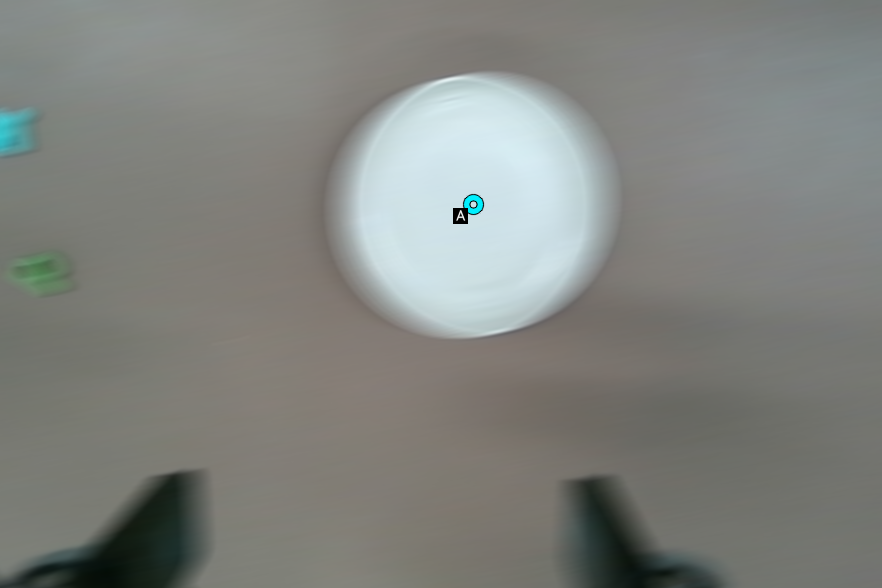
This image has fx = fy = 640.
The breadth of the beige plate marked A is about 201 millimetres.
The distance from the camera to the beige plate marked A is 502 millimetres.
